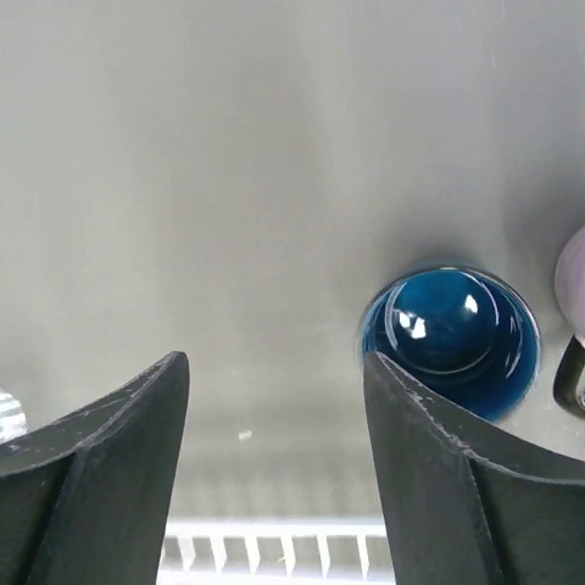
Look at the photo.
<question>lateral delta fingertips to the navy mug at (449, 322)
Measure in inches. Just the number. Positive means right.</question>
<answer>4.3</answer>
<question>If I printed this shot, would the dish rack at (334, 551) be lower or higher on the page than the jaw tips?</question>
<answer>lower</answer>
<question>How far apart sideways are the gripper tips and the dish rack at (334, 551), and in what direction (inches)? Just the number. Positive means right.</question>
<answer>1.6</answer>
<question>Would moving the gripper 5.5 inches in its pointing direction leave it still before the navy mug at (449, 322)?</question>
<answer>nope</answer>
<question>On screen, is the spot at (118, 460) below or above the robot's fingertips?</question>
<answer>below</answer>
